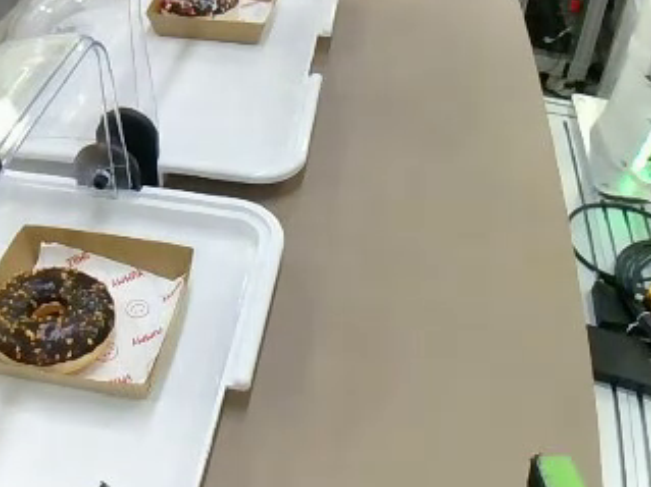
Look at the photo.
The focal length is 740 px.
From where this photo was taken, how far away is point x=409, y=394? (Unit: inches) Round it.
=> about 20 inches
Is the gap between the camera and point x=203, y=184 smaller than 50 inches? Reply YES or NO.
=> YES
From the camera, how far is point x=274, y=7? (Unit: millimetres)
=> about 871 millimetres
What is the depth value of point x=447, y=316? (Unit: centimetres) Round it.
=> about 57 centimetres
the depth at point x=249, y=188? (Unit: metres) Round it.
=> about 0.65 metres
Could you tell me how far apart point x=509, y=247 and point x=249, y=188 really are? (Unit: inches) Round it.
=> about 9 inches
